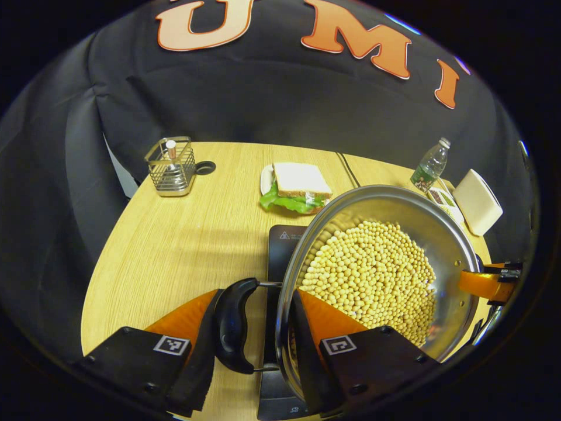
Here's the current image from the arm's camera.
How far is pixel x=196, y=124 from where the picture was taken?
44.8 cm
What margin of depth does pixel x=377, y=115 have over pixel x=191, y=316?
32.9 cm
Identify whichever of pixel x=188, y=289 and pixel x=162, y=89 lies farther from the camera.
Pixel x=162, y=89
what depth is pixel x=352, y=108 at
40.9 cm
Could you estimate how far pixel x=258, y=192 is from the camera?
39.2 cm
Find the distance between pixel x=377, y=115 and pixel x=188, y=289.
63.6 cm
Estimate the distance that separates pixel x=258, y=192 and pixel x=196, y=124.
31.1 cm
